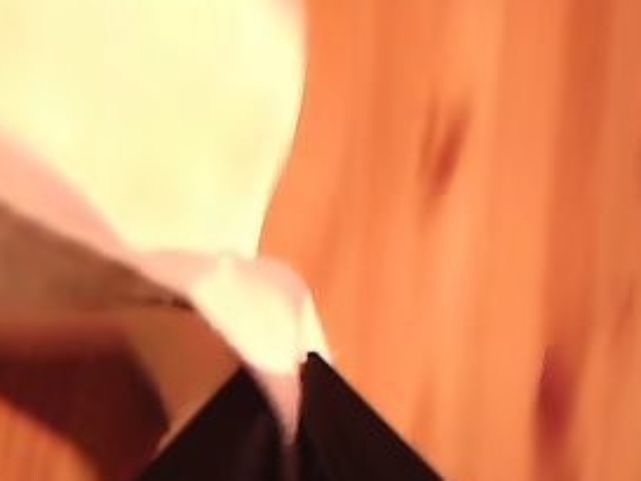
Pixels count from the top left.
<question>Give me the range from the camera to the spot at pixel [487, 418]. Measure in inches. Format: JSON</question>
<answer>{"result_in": 17.8}</answer>
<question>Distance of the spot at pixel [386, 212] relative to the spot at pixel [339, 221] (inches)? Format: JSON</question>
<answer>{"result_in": 1.0}</answer>
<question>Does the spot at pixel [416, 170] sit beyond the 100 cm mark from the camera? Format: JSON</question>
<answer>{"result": false}</answer>
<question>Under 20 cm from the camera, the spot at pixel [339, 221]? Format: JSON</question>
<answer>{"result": false}</answer>
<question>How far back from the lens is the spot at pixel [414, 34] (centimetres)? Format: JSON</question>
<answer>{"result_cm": 38.6}</answer>
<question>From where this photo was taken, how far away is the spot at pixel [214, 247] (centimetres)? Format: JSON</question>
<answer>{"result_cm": 32.6}</answer>
